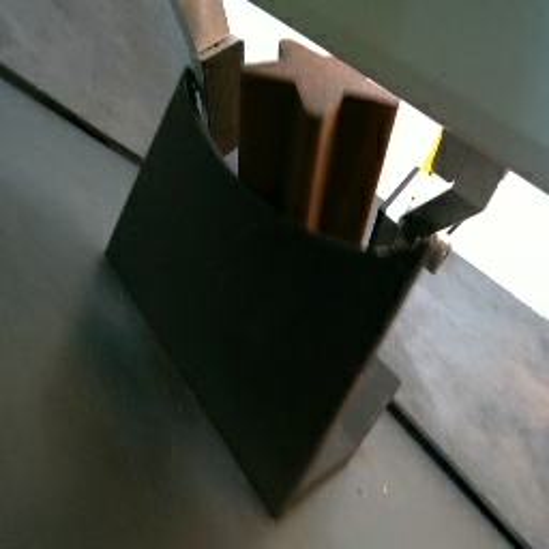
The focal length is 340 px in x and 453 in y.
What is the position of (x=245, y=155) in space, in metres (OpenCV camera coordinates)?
(-0.008, -0.033, 0.122)

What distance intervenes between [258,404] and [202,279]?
0.136 ft

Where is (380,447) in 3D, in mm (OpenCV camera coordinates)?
(71, 81, 212)

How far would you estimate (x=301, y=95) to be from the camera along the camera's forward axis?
0.103 m

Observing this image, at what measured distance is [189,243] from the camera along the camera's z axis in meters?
0.133

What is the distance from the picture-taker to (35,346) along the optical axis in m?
0.087

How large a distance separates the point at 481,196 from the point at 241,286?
0.243 ft

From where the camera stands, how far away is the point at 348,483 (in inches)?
5.75

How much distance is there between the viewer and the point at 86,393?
0.285 ft

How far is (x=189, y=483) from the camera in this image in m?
0.087

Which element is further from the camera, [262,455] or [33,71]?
[33,71]

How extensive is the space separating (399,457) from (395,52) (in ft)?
0.678

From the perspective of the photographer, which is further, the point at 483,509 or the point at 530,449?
the point at 530,449

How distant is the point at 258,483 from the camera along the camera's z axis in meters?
0.104

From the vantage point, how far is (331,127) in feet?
0.351

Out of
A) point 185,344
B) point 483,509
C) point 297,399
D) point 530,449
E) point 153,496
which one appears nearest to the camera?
point 153,496

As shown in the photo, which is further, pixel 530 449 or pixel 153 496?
pixel 530 449

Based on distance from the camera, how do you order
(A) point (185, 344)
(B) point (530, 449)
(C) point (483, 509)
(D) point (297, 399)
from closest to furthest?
(D) point (297, 399)
(A) point (185, 344)
(C) point (483, 509)
(B) point (530, 449)

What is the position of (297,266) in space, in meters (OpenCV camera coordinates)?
(0.009, -0.002, 0.108)

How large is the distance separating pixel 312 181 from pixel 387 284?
35 millimetres

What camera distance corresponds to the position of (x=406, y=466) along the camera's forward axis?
0.709ft

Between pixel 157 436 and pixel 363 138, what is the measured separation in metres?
0.095

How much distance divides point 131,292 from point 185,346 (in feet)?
0.121
